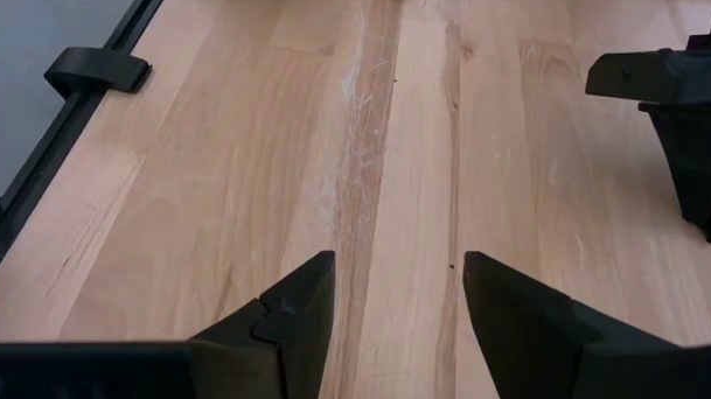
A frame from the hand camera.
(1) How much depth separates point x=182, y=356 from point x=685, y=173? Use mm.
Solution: 178
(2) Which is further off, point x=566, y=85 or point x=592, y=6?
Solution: point x=592, y=6
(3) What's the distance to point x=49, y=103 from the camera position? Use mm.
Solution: 244
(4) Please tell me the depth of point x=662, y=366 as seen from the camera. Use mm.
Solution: 43
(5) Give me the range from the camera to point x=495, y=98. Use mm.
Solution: 264
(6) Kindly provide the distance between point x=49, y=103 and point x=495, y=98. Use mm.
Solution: 296
